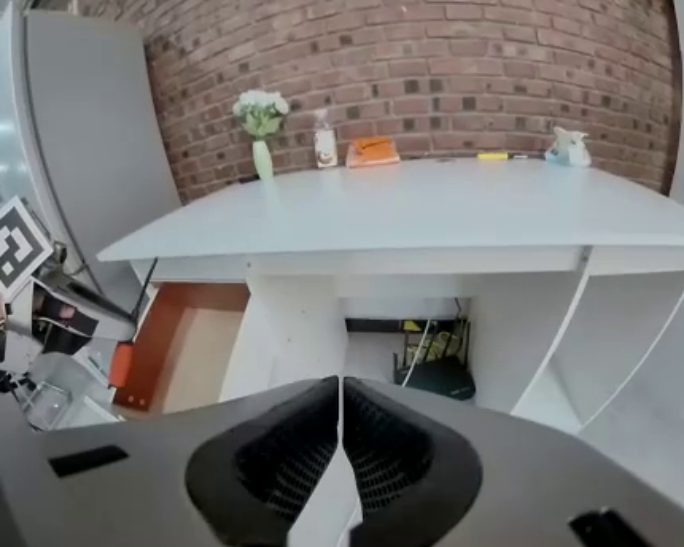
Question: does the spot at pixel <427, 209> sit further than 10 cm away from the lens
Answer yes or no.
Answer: yes

